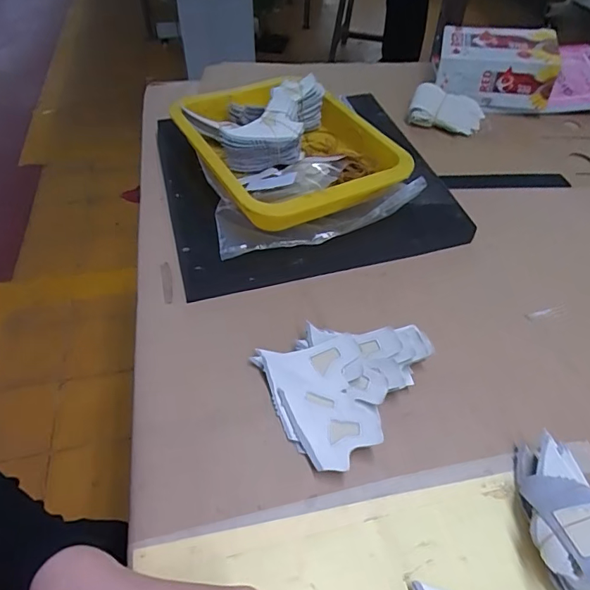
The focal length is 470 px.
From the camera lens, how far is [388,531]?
31.7 cm

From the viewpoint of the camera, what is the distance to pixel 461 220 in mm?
497

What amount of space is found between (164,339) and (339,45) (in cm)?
197.9

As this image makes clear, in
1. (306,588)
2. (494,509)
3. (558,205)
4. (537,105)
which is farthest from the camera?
(537,105)

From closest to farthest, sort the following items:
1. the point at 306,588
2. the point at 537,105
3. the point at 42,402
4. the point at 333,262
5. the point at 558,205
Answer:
the point at 306,588 → the point at 333,262 → the point at 558,205 → the point at 537,105 → the point at 42,402

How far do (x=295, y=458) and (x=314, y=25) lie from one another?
6.799 feet

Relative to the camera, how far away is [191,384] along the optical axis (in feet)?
1.295

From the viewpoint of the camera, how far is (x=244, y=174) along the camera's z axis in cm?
52.8

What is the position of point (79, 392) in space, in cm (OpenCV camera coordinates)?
(-53.2, 24.1, 115.8)

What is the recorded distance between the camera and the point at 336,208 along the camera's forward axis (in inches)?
18.62

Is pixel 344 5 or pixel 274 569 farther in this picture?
pixel 344 5

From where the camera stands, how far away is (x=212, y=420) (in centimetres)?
37.6

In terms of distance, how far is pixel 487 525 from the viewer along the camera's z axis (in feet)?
1.056

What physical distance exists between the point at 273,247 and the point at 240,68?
429mm

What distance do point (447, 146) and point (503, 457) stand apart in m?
0.432

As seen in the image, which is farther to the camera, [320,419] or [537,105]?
[537,105]

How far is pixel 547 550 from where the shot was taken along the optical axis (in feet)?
0.931

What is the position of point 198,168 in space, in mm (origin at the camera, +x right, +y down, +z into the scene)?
(-111, -145, 537)

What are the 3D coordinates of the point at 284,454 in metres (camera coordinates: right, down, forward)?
(-0.008, 0.120, 0.353)

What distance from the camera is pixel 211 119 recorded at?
55.8cm

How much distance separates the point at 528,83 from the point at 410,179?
0.987 feet

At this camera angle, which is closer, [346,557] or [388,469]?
[346,557]

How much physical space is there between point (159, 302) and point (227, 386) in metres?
0.111
